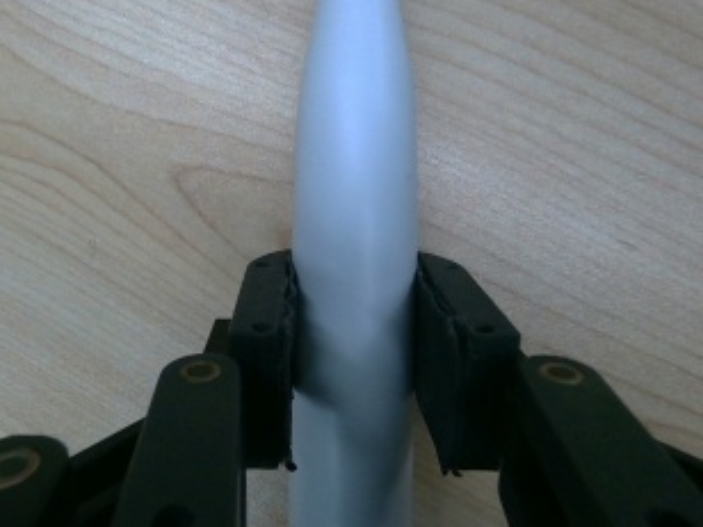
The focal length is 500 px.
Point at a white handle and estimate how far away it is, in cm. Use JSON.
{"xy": [352, 215], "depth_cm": 8.2}
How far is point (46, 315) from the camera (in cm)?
11.8
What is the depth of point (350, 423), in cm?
8.4
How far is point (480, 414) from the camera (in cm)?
7.3
